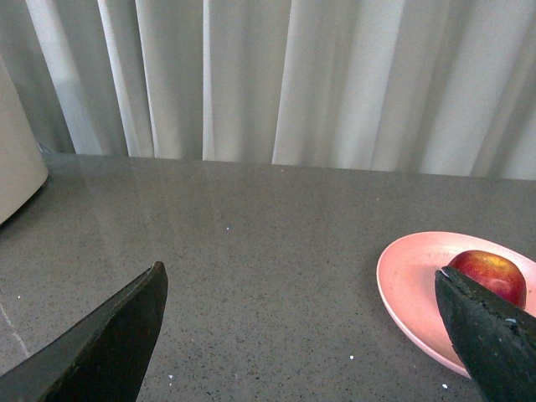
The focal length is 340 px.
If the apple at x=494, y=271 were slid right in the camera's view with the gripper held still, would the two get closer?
no
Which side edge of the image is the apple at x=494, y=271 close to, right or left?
right
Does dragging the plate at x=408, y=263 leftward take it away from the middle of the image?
no
